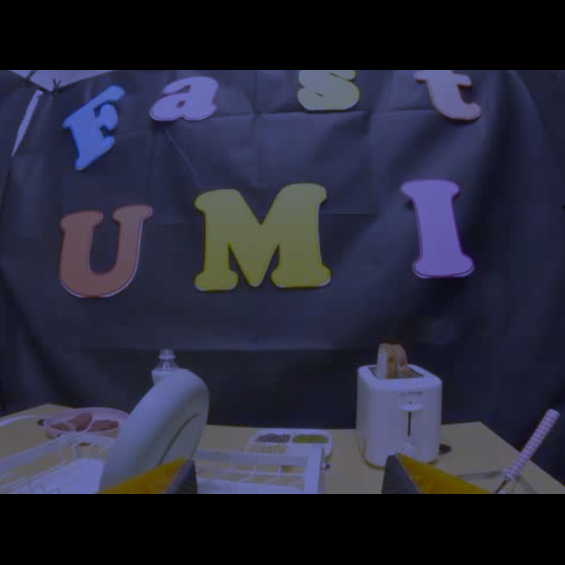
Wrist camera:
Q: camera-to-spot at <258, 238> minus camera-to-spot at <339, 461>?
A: ~40.2 cm
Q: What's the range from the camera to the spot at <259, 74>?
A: ~105.3 cm
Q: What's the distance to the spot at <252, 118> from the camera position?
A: ~103.0 cm
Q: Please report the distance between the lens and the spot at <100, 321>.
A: ~96.0 cm
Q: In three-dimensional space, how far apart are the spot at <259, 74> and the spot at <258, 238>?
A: ~66.4 cm
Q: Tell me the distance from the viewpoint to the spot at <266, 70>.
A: ~105.5 cm
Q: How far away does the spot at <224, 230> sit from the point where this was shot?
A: ~98.3 cm
